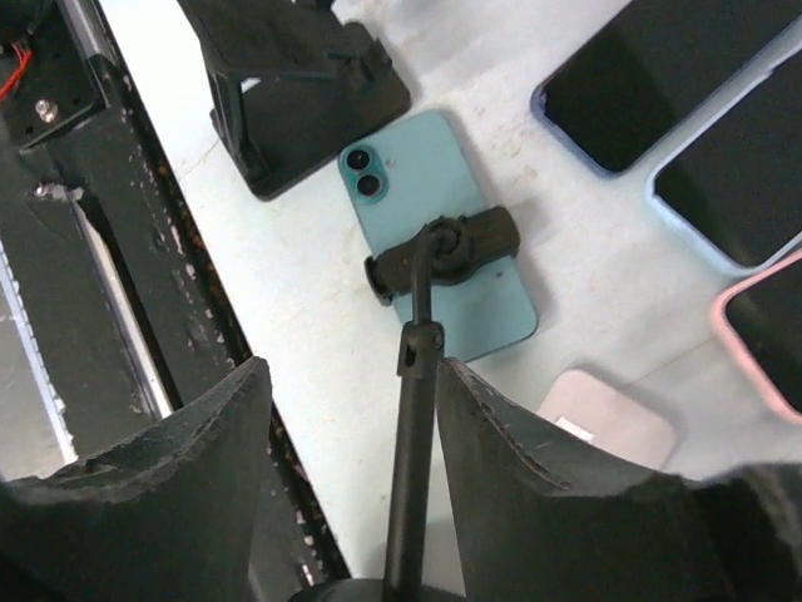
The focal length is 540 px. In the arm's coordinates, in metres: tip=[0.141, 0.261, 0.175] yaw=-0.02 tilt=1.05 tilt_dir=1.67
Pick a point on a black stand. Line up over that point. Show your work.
Black stand: at (328, 93)
Spot straight below the gripper: (401, 373)
Error right in the image ≈ -0.046 m
Error up in the image ≈ 0.174 m
Image right, in the arm's axes = (cos(yaw), sin(yaw)) = (cos(-0.02), sin(-0.02)) = (1.000, -0.020)
Image up, in the arm's axes = (-sin(yaw), cos(yaw)) = (0.020, 1.000)
Move = error right × image right + error up × image up = -0.046 × (1.000, -0.020) + 0.174 × (0.020, 1.000) = (-0.043, 0.175) m
Goal = tip + move = (0.141, 0.261) + (-0.043, 0.175) = (0.098, 0.436) m
Distance to move = √((-0.043)² + 0.175²) = 0.180 m
Lined up before the move (within 0.02 m)? 0.180 ≥ 0.02, so no
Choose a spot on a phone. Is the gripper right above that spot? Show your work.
Phone: at (402, 168)
Spot straight below the gripper: (401, 373)
Error right in the image ≈ -0.002 m
Error up in the image ≈ 0.121 m
Image right, in the arm's axes = (cos(yaw), sin(yaw)) = (cos(-0.02), sin(-0.02)) = (1.000, -0.020)
Image up, in the arm's axes = (-sin(yaw), cos(yaw)) = (0.020, 1.000)
Move = error right × image right + error up × image up = -0.002 × (1.000, -0.020) + 0.121 × (0.020, 1.000) = (0.000, 0.121) m
Goal = tip + move = (0.141, 0.261) + (0.000, 0.121) = (0.141, 0.382) m
Distance to move = √(0.000² + 0.121²) = 0.121 m
Lined up (within 0.02 m)? 0.121 ≥ 0.02, so no
